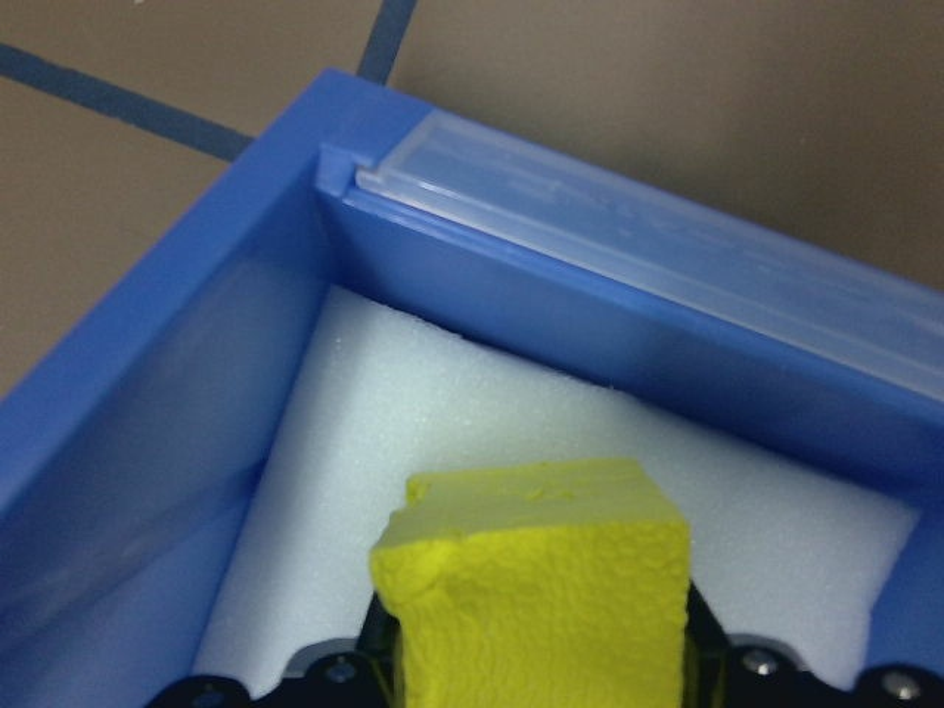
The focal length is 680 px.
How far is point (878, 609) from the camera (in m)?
0.181
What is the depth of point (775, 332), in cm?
14.3
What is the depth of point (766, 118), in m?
0.209
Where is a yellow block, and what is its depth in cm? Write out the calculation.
Location: (533, 581)
Edge pixels: (375, 583), (688, 583)
Apparent span = 688 - 375 = 313 px
True span ≈ 5.7 cm
Distance = focal length · true span / apparent span = 680 · 5.7 / 313 = 12.4 cm
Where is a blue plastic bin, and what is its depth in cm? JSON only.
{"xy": [584, 272], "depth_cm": 14.4}
